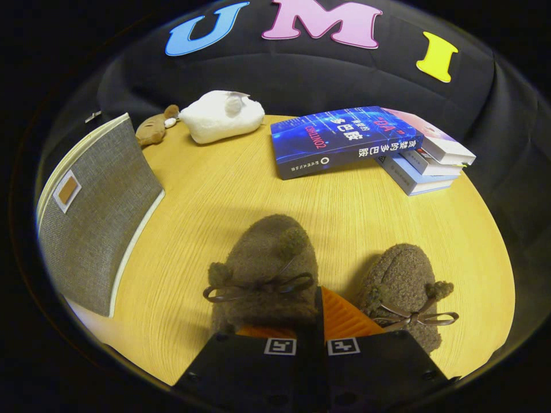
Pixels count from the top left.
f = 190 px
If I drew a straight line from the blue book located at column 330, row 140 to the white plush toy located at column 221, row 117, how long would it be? 22.8 centimetres
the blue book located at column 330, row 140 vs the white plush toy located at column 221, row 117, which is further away the white plush toy
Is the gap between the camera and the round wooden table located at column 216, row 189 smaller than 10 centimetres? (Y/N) N
